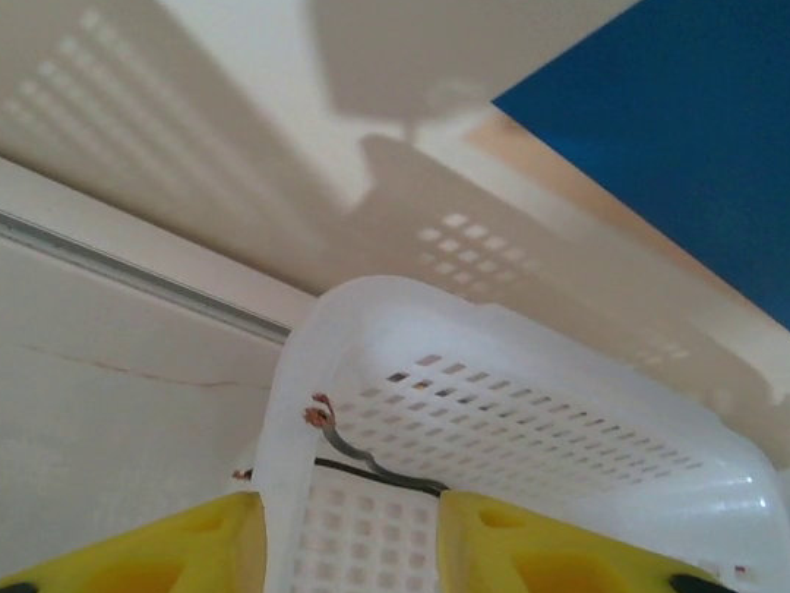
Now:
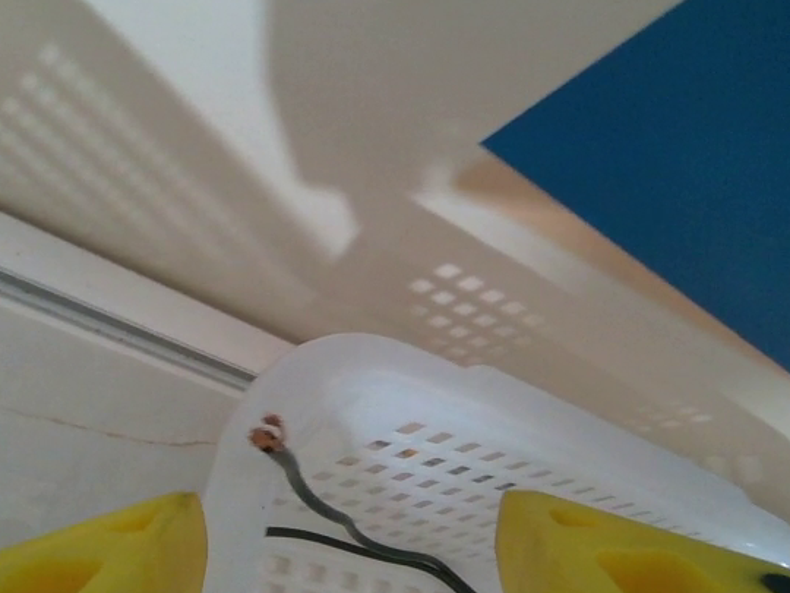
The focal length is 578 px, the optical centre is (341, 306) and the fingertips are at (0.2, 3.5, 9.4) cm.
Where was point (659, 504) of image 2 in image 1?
[642, 425]
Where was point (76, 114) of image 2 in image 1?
[111, 76]
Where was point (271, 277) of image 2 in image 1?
[286, 229]
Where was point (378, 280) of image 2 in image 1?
[388, 230]
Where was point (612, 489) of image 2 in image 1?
[602, 414]
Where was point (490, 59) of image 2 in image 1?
[504, 24]
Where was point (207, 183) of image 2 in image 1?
[233, 141]
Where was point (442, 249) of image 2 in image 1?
[451, 200]
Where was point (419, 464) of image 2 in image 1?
[433, 394]
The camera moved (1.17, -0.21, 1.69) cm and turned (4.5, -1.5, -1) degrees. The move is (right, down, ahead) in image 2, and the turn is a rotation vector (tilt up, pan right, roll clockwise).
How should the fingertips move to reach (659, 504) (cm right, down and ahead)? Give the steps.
In image 1: (642, 425)
Lens distortion: small
Without the rotation = (642, 425) rotated by (-4.5, 1.5, 1) degrees = (665, 481)
Shift in y = 481 - 504 = -23 px
Pixels from centre = 481 - 306 = 175 px
Depth = (focal length × move down - pixels from centre × move ahead) / shift = (578 × (-0.21) - 175 × 1.69) / (-23) = (-121.38 - 295.75) / (-23) = -417.13 / (-23) = 18.1 cm
Right of the camera ≈ 10.1 cm
Down from the camera ≈ 6.3 cm
Offset = (right, down, depth) - fingertips = (10.1, 6.3, 18.1) - (0.2, 3.5, 9.4) = (9.9, 2.8, 8.7) cm
Between the fingers? no
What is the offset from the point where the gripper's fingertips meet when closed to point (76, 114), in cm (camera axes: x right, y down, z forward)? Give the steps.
In image 1: (111, 76)
Lens distortion: small
Without the rotation = (111, 76) rotated by (-4.5, 1.5, 1) degrees = (138, 125)
Shift in x = 138 - 76 = 62 px
Pixels from centre = 138 - 341 = -203 px
Depth = (focal length × move right - pixels from centre × move ahead) / shift = (578 × 1.17 - (-203) × 1.69) / 62 = (676.26 - (-343.07)) / 62 = 1019.33 / 62 = 16.4 cm
Right of the camera = (x - centre x) × depth / focal length = (76 - 341) × 16.4 / 578 = -7.5 cm
Down from the camera = (y - centre y) × depth / focal length = (114 - 306) × 16.4 / 578 = -5.4 cm
Offset = (right, down, depth) - fingertips = (-7.5, -5.4, 16.4) - (0.2, 3.5, 9.4) = (-7.7, -8.9, 7.0) cm
Between the fingers? no
